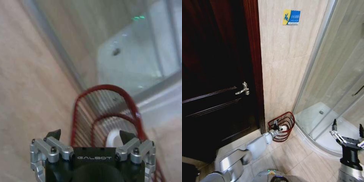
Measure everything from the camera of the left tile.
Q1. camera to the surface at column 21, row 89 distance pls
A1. 14.3 inches

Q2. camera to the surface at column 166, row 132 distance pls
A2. 27.6 inches

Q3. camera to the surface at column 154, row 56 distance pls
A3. 23.4 inches

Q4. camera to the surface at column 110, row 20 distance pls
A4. 27.1 inches

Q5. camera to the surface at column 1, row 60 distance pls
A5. 12.9 inches

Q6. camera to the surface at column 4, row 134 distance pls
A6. 10.9 inches

